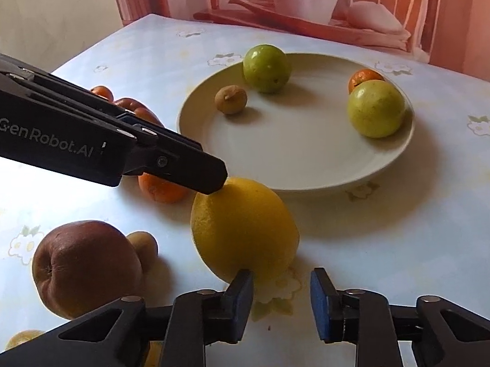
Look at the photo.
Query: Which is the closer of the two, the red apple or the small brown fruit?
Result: The red apple
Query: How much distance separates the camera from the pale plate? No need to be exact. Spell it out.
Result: Twenty-six centimetres
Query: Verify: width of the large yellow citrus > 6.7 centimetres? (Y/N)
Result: N
